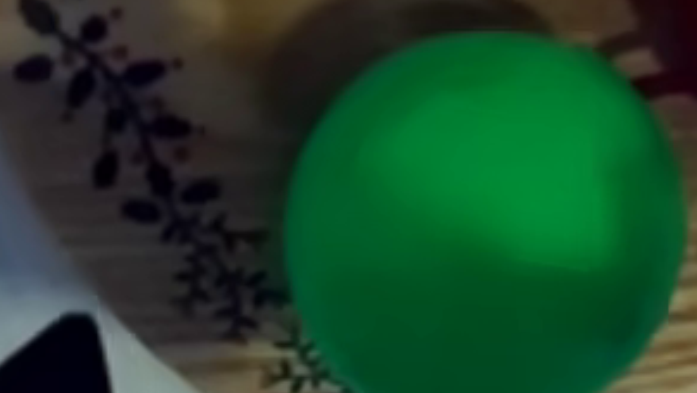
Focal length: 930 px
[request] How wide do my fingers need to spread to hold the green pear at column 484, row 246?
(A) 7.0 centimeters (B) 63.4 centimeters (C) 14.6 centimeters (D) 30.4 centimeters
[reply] (A) 7.0 centimeters
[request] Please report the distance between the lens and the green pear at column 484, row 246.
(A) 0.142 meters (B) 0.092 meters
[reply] (A) 0.142 meters
